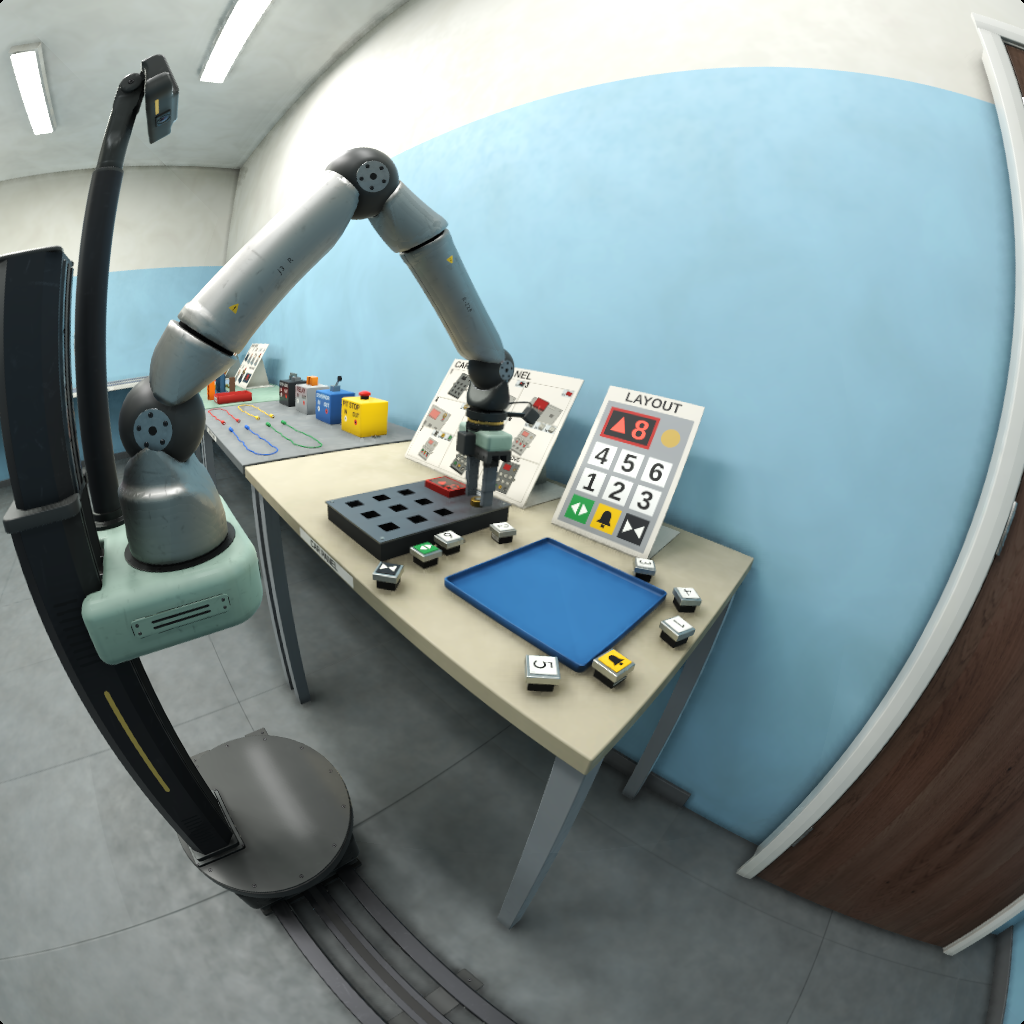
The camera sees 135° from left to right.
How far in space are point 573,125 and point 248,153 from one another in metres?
3.977

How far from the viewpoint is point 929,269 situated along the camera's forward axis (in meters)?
0.422

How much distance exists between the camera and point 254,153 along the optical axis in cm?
251.9

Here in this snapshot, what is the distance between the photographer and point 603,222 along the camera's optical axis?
844 mm

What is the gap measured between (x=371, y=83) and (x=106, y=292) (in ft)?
6.519

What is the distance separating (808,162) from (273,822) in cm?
169.4

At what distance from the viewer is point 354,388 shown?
172.0cm

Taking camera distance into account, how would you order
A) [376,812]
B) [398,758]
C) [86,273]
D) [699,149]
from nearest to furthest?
[86,273] < [699,149] < [376,812] < [398,758]

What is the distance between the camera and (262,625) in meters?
1.542

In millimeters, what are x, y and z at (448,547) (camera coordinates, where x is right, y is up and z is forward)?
(-96, -53, 649)

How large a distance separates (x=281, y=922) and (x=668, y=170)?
1848 millimetres

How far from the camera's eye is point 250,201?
2593 millimetres

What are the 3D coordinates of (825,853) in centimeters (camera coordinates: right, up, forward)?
(75.2, -81.9, 61.5)

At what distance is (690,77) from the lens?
1.875 feet

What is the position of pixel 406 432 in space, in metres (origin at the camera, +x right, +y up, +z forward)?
(-0.352, 0.265, 1.407)

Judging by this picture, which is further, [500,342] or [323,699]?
[323,699]

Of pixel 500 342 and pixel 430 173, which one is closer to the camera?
pixel 500 342

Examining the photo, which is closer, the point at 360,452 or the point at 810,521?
the point at 810,521

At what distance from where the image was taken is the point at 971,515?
46.5 cm

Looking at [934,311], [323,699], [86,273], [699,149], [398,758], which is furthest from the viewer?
[323,699]

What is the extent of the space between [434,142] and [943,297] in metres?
1.546

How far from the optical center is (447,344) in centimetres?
127.8

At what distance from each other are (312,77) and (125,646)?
3.371 m
